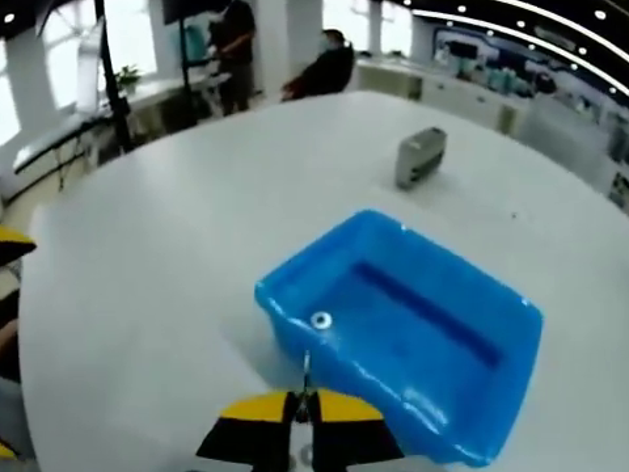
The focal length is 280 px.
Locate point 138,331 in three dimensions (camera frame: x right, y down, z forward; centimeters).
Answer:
(-14.5, 7.7, 18.6)

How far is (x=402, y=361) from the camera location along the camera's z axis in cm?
17.5

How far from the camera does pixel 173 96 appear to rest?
1581mm

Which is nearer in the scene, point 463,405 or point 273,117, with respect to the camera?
point 463,405

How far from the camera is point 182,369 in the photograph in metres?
0.17

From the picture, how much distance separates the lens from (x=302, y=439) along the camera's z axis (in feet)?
0.44

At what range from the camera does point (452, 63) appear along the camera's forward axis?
3.80 metres

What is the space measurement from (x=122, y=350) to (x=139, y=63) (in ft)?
13.72

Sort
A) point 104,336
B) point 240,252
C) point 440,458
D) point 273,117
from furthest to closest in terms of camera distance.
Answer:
point 273,117 > point 240,252 > point 104,336 > point 440,458

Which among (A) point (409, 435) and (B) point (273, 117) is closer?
(A) point (409, 435)

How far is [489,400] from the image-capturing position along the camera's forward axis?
0.442 ft

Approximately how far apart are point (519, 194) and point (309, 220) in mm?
381

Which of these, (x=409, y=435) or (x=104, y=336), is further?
(x=104, y=336)

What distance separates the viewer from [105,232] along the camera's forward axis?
11.35 inches

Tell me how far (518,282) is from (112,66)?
975 mm

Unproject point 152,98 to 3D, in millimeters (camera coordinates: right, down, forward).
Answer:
(-1080, -960, 1492)

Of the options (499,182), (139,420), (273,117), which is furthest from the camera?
(273,117)

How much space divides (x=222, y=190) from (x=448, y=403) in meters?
0.35

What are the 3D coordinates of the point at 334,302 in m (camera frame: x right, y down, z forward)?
(0.016, 0.052, 0.215)

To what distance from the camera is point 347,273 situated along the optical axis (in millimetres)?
236

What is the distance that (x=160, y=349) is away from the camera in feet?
0.58

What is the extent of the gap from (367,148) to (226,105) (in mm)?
2013

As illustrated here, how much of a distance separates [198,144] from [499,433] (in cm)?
60.2
